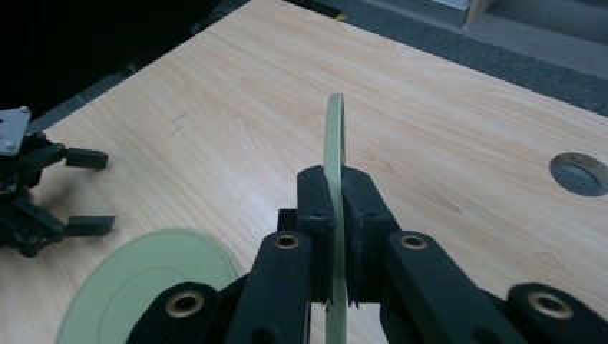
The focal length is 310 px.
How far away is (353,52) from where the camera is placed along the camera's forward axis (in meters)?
0.437

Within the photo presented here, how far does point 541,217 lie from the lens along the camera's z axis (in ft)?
0.885

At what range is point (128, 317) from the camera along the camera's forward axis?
10.31 inches

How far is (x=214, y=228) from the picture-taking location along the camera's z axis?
1.018 ft

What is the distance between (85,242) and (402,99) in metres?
0.384

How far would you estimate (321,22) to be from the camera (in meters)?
0.491

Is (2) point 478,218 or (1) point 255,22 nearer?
(2) point 478,218

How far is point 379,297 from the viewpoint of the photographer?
3.16 inches

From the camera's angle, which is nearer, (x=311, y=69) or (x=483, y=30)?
(x=311, y=69)

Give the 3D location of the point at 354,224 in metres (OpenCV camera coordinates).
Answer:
(0.013, 0.013, 0.080)

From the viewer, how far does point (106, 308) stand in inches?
10.54

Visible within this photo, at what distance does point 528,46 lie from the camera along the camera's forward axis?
4.003ft

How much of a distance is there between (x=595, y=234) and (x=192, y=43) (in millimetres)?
557

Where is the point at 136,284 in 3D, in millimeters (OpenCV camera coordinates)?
(-149, 101, 277)

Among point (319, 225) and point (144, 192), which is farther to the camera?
point (144, 192)

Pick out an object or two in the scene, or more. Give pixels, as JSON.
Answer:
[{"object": "held green plate", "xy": [334, 141]}]

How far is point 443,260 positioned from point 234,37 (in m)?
0.514

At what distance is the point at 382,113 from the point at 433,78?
0.088 meters
